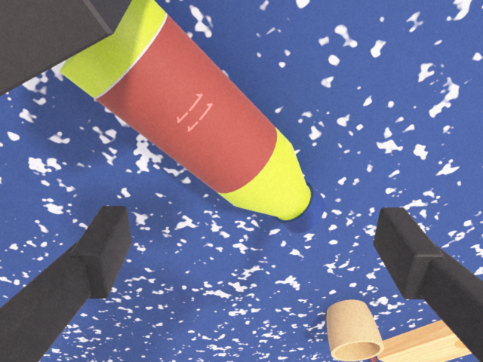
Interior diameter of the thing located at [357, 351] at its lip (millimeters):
42 millimeters
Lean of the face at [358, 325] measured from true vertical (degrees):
3 deg
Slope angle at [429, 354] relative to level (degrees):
0 deg
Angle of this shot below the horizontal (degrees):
46 deg
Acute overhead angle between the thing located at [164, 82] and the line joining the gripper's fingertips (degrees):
49 deg
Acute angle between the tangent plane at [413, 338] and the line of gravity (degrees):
0 deg
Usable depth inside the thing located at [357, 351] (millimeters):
39 millimeters
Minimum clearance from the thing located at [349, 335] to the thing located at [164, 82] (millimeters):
164 millimeters
